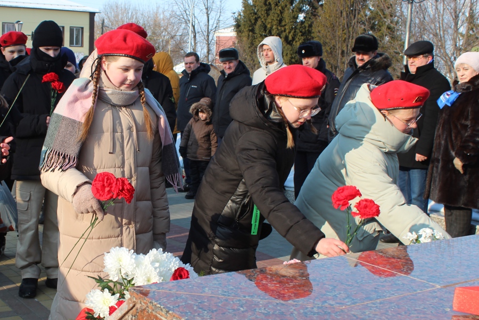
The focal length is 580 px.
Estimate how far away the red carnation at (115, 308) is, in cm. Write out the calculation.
Endpoints: (108, 314), (124, 300)
Actual span ≈ 6.8 cm
Apparent span = sqrt((124 - 108)^2 + (314 - 300)^2) = 21 px
Depth = focal length * actual span / apparent span = 580 * 6.8 / 21 = 187.8 cm
